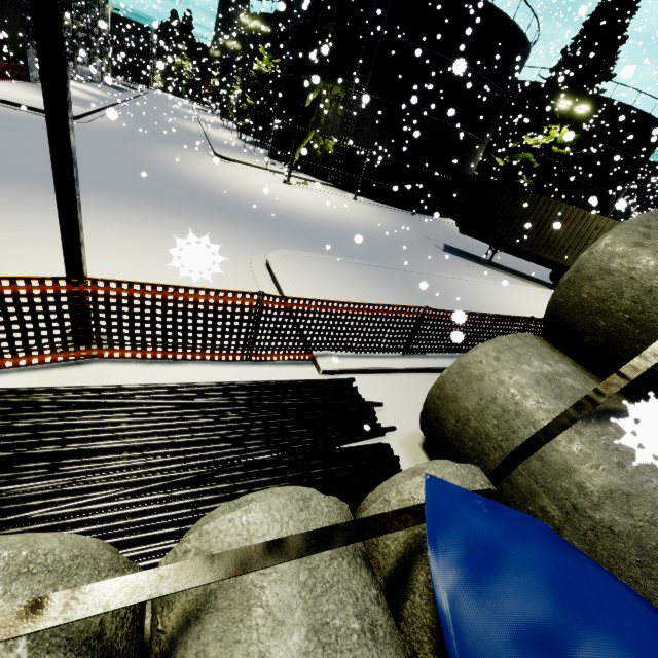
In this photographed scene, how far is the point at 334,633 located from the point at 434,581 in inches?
19.1

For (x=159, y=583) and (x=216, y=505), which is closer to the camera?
(x=159, y=583)

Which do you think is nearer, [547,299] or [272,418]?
[272,418]

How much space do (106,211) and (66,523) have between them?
884cm

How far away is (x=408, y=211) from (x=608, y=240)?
77.0 ft

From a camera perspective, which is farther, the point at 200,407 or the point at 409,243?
the point at 409,243

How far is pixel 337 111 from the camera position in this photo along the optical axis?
74.1 feet

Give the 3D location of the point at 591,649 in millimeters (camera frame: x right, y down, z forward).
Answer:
(850, 1036, 1064)

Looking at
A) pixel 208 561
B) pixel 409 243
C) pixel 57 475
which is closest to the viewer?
pixel 208 561

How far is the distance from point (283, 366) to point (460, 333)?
2722mm

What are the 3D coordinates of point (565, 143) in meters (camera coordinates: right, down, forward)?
(19.04, -14.91, 26.44)

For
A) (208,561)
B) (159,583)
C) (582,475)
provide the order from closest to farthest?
(159,583) < (208,561) < (582,475)

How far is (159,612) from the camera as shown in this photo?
1.37 meters

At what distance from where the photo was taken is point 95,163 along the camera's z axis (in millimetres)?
12430

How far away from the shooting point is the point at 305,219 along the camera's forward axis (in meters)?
14.5

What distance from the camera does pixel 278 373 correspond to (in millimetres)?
5148

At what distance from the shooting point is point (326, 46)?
465 cm

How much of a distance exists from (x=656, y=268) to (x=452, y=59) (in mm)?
24245

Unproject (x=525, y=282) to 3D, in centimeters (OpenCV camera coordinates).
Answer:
(986, -234, 1648)

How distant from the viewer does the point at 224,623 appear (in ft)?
3.92

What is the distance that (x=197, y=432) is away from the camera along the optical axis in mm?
3744

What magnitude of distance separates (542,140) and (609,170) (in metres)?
9.34

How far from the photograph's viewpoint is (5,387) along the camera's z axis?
12.0 ft
